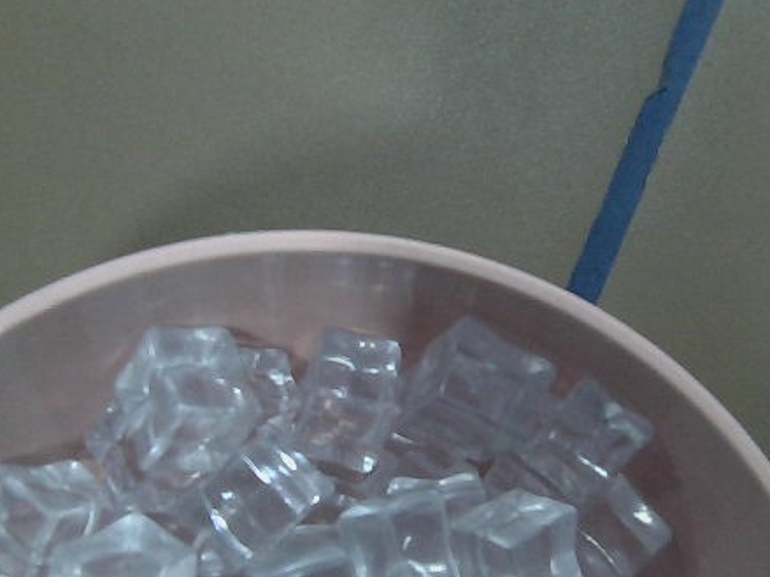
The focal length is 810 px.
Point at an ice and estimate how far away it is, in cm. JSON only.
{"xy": [393, 534], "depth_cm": 17.7}
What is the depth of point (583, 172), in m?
0.235
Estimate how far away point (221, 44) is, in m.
0.227
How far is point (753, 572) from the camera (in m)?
0.162
